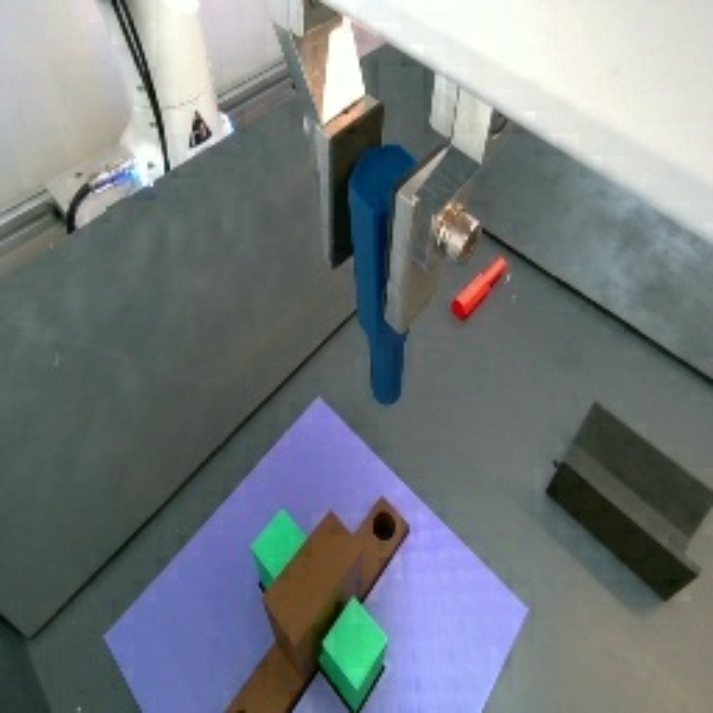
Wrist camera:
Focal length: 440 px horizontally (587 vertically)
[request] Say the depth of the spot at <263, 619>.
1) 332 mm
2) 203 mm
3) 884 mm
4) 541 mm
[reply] 1
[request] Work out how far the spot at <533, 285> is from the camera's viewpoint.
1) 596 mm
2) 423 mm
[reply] 1
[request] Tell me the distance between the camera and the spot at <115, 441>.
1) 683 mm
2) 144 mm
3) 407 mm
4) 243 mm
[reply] 3
